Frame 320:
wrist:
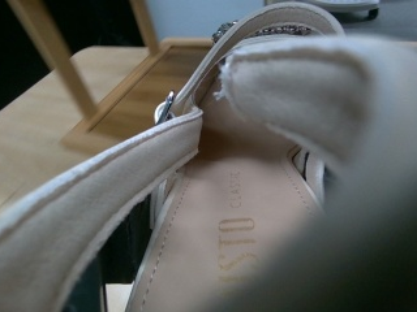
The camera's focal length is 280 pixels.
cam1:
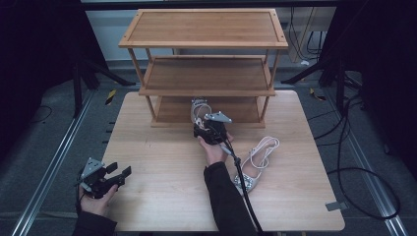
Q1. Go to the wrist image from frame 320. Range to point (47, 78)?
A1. Depth: 41.2 cm.

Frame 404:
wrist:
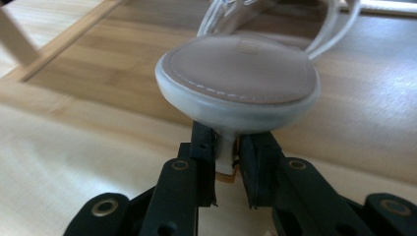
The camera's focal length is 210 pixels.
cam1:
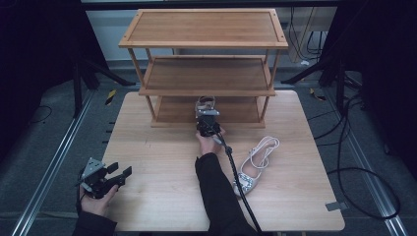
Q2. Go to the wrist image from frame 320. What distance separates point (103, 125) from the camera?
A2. The depth is 29.3 cm.

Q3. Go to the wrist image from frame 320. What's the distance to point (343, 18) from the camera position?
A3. It's 155.6 cm away.

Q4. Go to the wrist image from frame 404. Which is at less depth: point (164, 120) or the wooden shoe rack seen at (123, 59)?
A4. Looks like point (164, 120).

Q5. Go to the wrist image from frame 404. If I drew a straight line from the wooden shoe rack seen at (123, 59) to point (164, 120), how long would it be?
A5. Best guess: 8.9 cm.

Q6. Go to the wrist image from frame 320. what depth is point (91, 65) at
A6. Somewhere near 41.6 cm.

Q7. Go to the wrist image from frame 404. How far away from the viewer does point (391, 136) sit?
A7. Point (391, 136) sits about 13.4 cm away.

